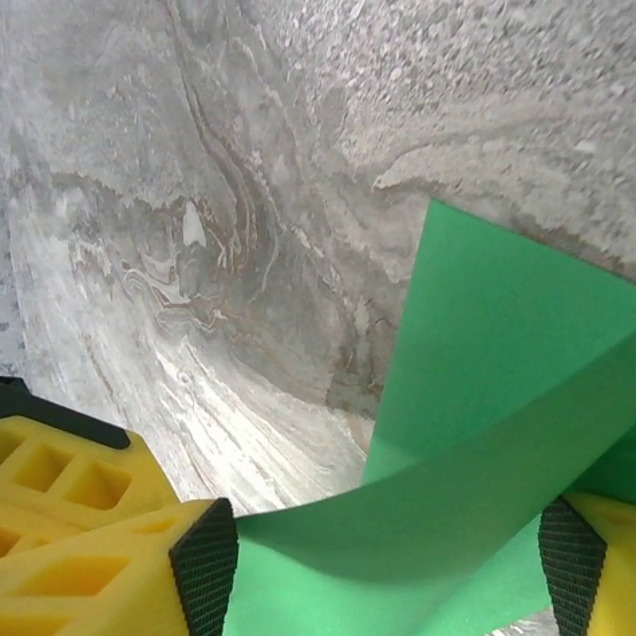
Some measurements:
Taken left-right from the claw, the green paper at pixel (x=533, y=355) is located 2.6 centimetres to the right.
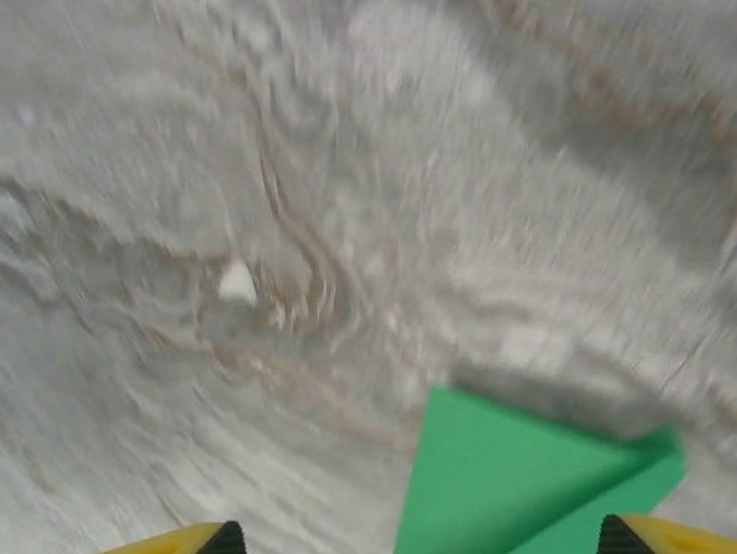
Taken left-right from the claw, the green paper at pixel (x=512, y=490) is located 3.1 centimetres to the right.
